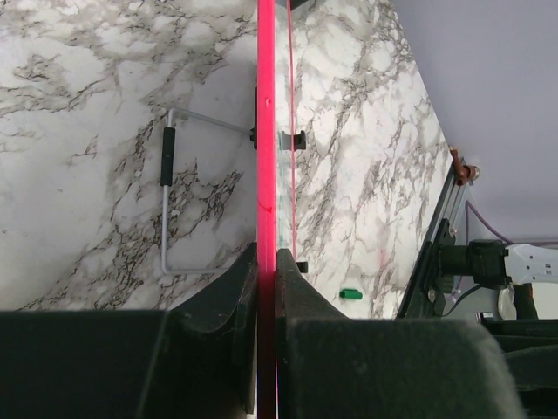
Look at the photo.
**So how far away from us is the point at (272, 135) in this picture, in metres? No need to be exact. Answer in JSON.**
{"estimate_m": 0.12}

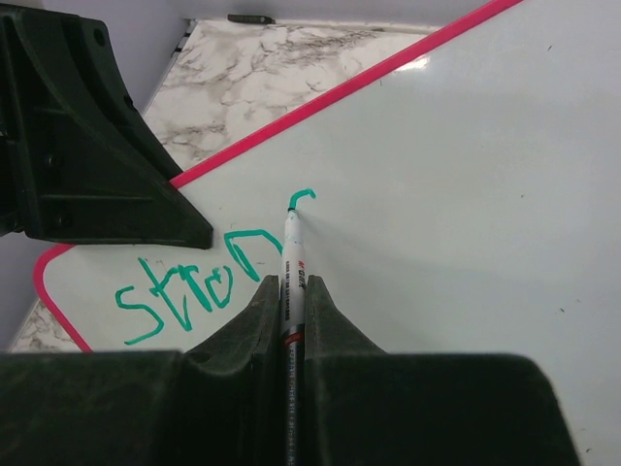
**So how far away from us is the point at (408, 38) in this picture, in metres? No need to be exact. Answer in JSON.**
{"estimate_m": 0.42}

